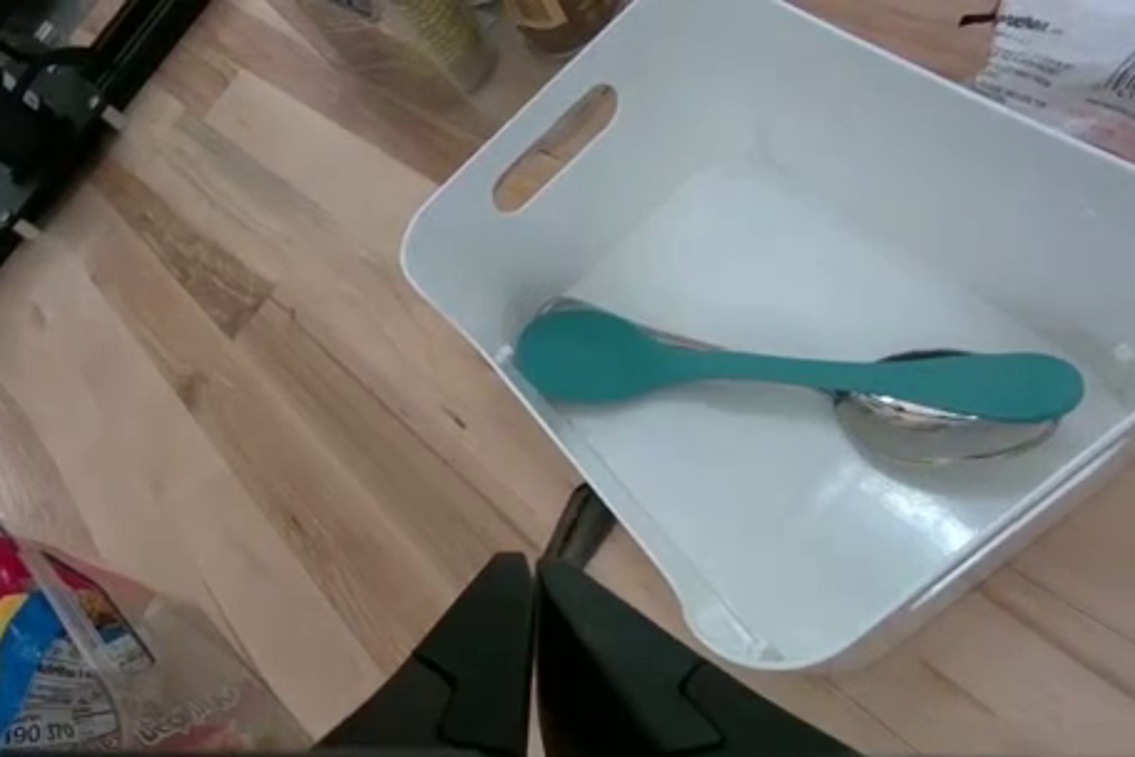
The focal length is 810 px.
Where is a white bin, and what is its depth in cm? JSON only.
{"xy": [815, 210], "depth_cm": 29.4}
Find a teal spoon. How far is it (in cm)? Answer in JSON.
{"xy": [593, 362], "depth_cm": 30.3}
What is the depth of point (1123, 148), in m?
0.218
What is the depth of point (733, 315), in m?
0.297
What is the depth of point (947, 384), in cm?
22.8
